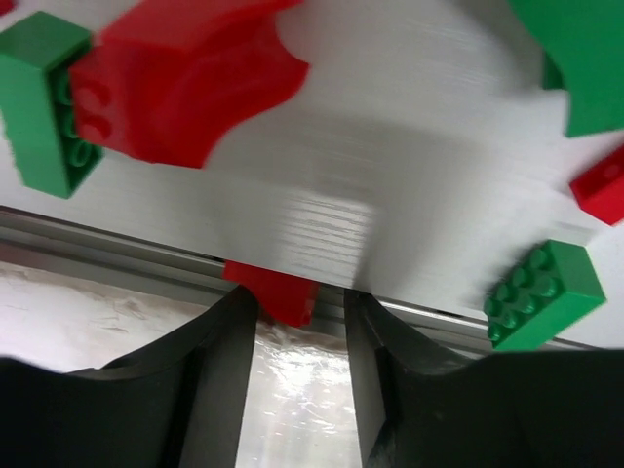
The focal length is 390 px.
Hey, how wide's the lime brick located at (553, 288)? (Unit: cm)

1.8 centimeters.

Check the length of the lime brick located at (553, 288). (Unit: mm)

32 millimeters.

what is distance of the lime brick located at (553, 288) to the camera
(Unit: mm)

87 millimeters.

